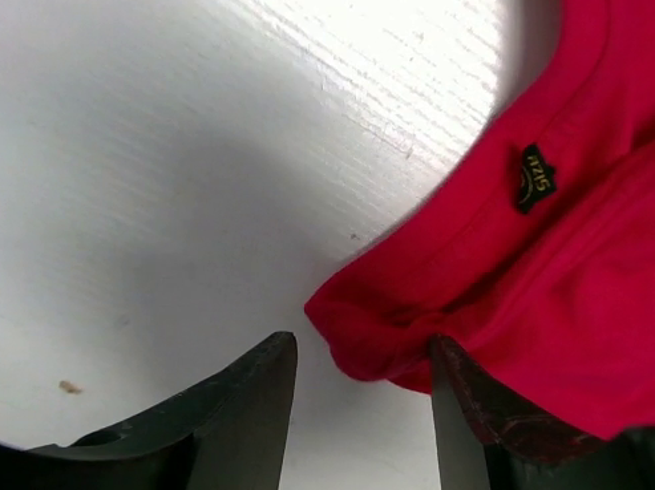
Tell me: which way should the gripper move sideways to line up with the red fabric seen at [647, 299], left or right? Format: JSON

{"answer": "right"}

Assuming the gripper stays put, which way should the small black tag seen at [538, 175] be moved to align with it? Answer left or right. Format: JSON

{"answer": "left"}

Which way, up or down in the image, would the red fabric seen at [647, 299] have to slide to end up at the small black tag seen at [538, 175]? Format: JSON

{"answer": "up"}

